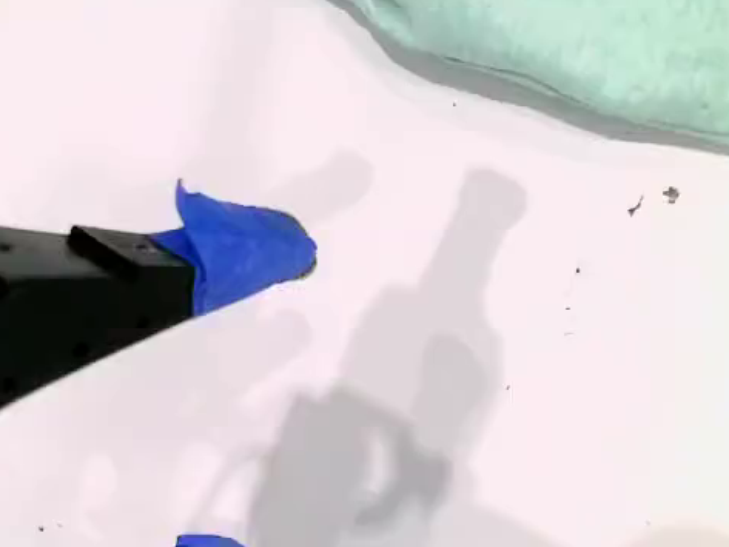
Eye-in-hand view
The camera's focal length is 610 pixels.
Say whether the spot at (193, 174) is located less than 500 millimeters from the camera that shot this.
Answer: yep
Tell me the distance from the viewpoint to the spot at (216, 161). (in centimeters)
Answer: 21.2 centimeters
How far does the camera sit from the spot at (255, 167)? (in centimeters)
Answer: 20.3 centimeters
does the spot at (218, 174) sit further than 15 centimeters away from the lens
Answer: yep
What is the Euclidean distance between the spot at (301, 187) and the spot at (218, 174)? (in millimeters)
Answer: 37 millimeters
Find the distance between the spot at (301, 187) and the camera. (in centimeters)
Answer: 19.3 centimeters
